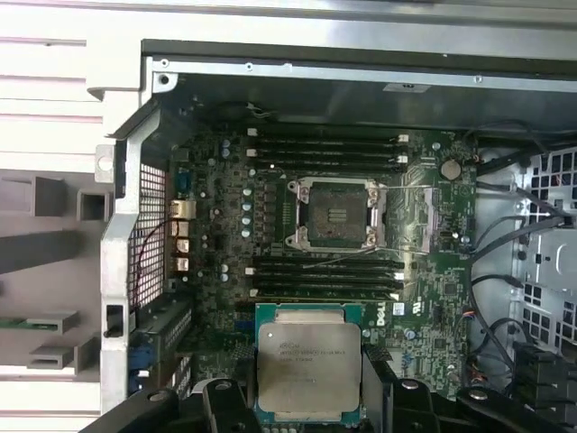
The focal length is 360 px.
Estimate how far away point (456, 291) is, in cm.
37.5
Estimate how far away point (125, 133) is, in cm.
22.5
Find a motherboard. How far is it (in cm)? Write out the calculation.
Position in the image: (343, 216)
Opposite edges: (173, 251), (463, 265)
Size in pixels = √((463 − 173)² + (265 − 251)²) = 290 px
Real size ≈ 29.9 cm
Depth = focal length × real size ÷ size in pixels = 360 × 29.9 ÷ 290 = 37.1 cm
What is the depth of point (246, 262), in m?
0.368
